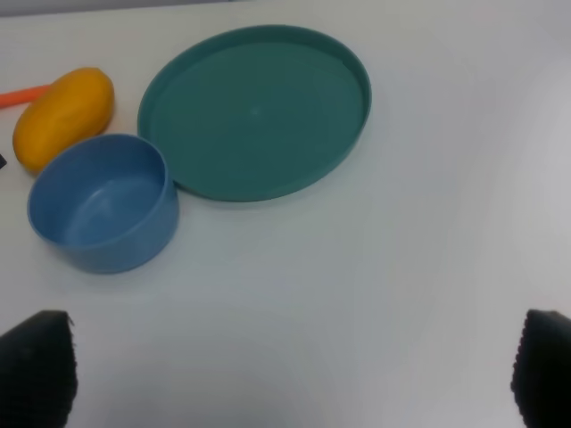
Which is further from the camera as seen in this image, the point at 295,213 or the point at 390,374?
the point at 295,213

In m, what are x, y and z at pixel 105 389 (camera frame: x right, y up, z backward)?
(-0.130, -0.125, -0.394)

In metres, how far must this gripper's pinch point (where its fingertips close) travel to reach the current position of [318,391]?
0.276

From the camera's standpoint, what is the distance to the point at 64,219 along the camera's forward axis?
1.561ft

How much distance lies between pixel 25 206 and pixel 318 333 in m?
0.299

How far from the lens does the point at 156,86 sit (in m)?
0.568

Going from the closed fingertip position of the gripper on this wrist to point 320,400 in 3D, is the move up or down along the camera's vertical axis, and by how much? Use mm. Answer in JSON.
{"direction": "down", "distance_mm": 98}

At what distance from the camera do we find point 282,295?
426mm

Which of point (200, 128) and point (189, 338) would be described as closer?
point (189, 338)

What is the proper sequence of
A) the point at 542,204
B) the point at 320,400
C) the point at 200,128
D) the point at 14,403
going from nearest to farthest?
the point at 14,403
the point at 320,400
the point at 542,204
the point at 200,128

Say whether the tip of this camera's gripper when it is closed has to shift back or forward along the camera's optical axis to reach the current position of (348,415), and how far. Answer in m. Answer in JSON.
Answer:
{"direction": "forward", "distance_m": 0.248}

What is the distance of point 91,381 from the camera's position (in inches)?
15.68

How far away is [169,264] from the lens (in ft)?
1.485

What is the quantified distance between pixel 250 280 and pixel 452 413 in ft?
0.578

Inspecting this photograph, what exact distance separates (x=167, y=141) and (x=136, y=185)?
2.35 inches

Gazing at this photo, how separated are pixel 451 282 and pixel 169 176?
240 mm

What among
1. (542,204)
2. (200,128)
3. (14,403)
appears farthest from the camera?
(200,128)

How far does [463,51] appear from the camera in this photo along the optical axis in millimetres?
580

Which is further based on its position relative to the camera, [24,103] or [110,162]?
[24,103]

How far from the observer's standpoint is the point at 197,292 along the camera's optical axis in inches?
17.09

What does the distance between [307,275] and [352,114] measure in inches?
7.12

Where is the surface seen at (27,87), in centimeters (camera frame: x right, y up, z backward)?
(-28.6, 14.0, -60.3)

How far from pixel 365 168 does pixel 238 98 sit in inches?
6.24

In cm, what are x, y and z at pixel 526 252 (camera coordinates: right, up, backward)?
(18.7, -3.0, -42.9)

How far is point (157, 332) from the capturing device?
41.7 cm

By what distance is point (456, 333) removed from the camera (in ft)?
1.297

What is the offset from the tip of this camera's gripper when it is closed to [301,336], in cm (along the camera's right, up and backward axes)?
(0.8, -6.1, -28.4)
